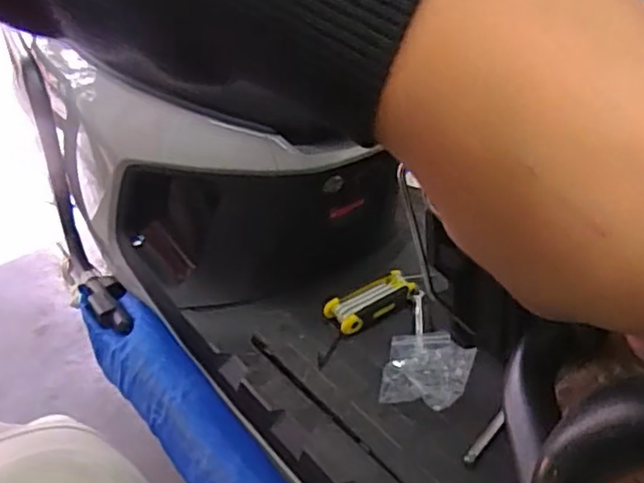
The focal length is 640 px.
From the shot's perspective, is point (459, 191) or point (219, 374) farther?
point (219, 374)

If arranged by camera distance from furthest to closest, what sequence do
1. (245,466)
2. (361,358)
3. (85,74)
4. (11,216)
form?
(11,216) > (85,74) > (361,358) > (245,466)

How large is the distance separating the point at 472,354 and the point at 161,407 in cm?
33.4

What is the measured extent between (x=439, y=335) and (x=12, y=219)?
179.6cm

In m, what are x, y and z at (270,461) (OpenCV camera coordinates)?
(-0.051, 0.218, 0.638)

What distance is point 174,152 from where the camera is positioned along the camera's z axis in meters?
0.71

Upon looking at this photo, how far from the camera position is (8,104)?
1.78 metres

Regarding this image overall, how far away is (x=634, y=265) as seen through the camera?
141mm

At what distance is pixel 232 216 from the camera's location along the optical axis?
0.75 meters

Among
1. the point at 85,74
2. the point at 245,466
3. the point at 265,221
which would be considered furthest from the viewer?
the point at 85,74

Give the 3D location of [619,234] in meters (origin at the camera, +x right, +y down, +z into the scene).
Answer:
(0.064, -0.002, 0.139)

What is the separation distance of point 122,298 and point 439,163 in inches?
29.32

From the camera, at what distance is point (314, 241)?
0.77m

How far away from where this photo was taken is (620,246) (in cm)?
14.0

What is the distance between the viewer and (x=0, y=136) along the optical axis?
1.88 m

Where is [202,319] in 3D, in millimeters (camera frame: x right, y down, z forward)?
(-141, 92, 761)

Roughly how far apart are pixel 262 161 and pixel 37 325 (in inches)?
40.53

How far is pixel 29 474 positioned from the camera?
34.0cm

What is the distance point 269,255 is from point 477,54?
664mm

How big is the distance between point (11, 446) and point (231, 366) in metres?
0.36

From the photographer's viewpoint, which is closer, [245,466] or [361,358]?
[245,466]

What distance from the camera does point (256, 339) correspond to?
720 millimetres
